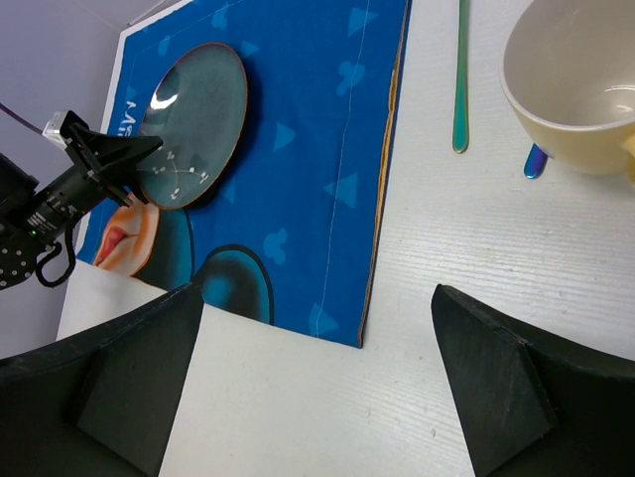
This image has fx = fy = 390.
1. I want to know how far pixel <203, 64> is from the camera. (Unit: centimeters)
Around 49.7 cm.
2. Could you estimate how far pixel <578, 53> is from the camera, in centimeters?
Around 20.4 cm.
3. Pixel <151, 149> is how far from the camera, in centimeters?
Around 48.9 cm.
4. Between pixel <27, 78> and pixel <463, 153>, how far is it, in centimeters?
Around 73.6 cm.
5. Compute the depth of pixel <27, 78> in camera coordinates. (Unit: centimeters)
Around 66.0 cm.
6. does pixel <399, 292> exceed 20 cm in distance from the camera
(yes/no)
Yes.
